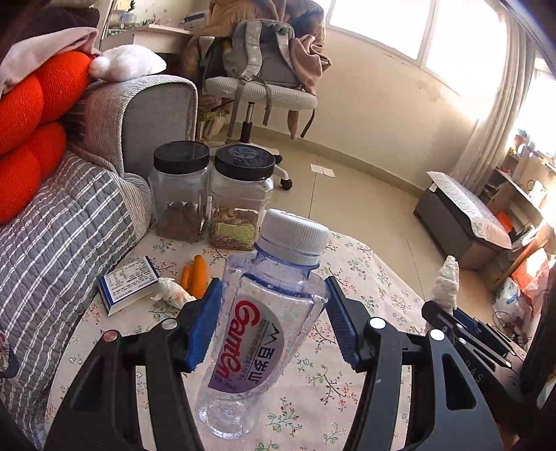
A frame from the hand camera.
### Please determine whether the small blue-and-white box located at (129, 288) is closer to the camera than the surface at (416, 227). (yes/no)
yes

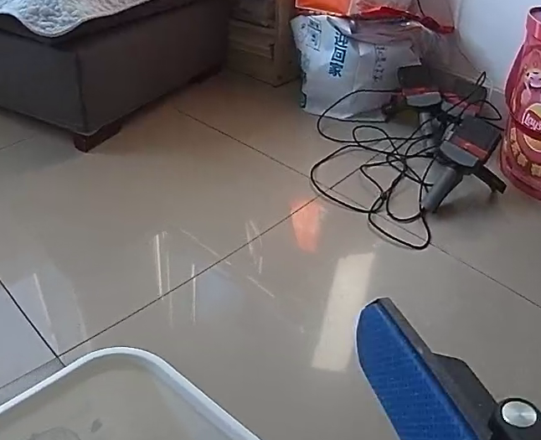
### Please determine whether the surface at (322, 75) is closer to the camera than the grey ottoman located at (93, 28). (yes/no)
no

